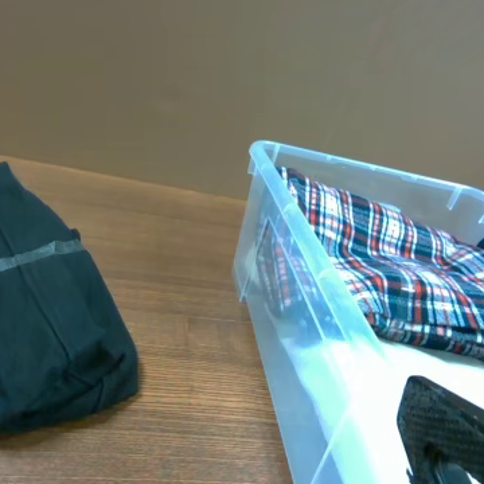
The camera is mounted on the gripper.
**Question:** If the plaid cloth at (x=434, y=288) were pushed a little toward the right edge of the frame, would it get farther from the centre?
**Answer:** Yes

**Question:** If something struck the plaid cloth at (x=434, y=288) on its right as seen in the photo, would the plaid cloth at (x=434, y=288) move toward the middle or the edge of the frame?
**Answer:** The middle

